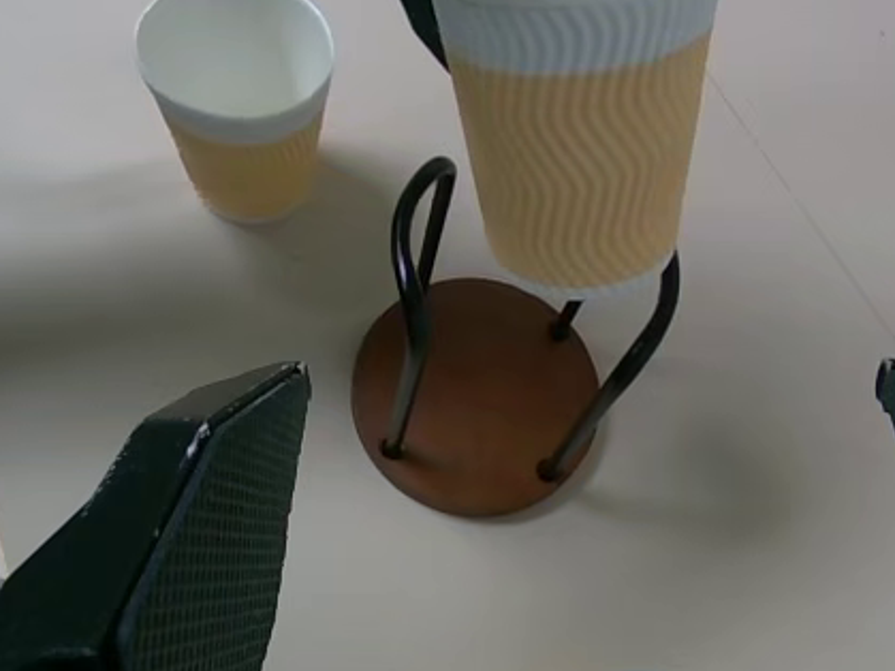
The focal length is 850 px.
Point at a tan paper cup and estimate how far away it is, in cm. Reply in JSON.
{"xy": [233, 45], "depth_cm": 34.6}
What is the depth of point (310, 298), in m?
0.36
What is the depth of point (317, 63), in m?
0.33
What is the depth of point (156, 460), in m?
0.07
